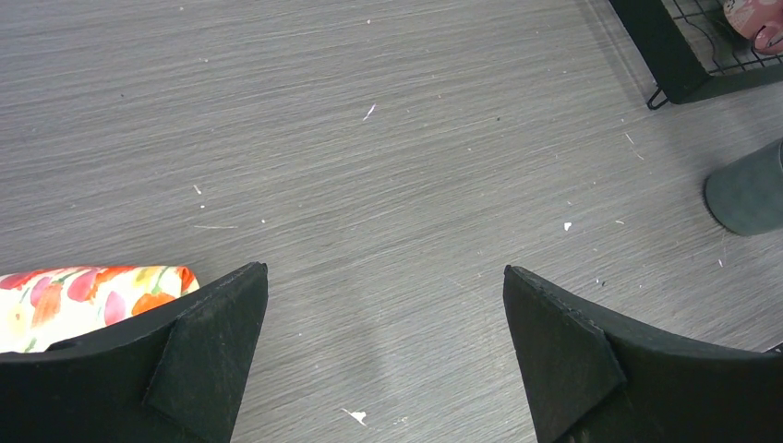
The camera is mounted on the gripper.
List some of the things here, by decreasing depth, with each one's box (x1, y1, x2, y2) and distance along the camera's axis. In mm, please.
- black metal dish rack: [609, 0, 783, 110], 427 mm
- dark green cup: [705, 140, 783, 236], 416 mm
- colorful patterned cloth: [0, 267, 199, 353], 274 mm

